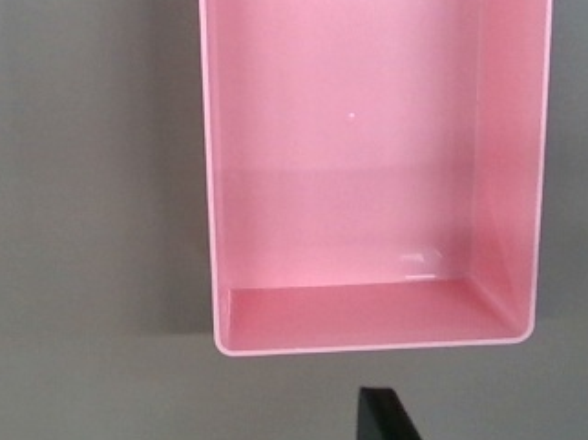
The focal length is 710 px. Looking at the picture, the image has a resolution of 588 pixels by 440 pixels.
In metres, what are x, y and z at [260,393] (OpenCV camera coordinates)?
(-0.033, 0.158, 0.670)

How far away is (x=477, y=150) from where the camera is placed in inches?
24.44

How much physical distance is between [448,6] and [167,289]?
33.9 cm

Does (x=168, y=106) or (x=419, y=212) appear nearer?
(x=168, y=106)

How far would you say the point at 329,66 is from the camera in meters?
0.584

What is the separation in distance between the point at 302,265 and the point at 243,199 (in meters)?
0.080

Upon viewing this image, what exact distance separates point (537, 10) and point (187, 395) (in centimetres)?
43.8

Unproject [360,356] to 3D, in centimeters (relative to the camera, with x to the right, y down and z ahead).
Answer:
(5.8, 12.2, 67.0)

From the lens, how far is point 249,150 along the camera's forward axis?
1.957ft

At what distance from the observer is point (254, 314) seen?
594mm

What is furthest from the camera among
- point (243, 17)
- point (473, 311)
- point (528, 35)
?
point (473, 311)

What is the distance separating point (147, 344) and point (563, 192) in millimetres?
389

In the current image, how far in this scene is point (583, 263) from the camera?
666 millimetres

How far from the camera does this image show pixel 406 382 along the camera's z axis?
0.683 metres

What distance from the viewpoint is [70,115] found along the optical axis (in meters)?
0.570

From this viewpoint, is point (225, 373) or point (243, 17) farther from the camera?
point (225, 373)

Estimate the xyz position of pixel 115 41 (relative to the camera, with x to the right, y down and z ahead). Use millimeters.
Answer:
(-146, -146, 556)

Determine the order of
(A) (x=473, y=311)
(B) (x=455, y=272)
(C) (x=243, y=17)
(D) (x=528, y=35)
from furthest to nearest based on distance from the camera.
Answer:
(B) (x=455, y=272) → (A) (x=473, y=311) → (C) (x=243, y=17) → (D) (x=528, y=35)

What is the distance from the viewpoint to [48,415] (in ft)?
2.139

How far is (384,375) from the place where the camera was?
0.678 meters

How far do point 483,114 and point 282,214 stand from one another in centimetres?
18.7

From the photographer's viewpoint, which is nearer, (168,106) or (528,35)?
(528,35)

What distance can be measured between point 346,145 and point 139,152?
17.5 centimetres
